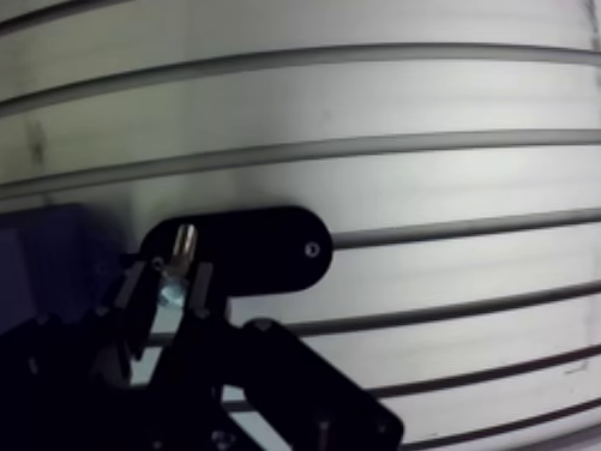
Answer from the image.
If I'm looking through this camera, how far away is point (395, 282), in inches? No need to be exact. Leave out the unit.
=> 10
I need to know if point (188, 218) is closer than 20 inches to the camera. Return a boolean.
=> True
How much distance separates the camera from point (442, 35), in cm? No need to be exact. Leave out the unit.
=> 23
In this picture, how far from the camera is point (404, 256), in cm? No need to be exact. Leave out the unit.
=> 25
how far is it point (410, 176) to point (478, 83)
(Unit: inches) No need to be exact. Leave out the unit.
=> 3
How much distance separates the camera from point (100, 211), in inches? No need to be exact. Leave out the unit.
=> 10
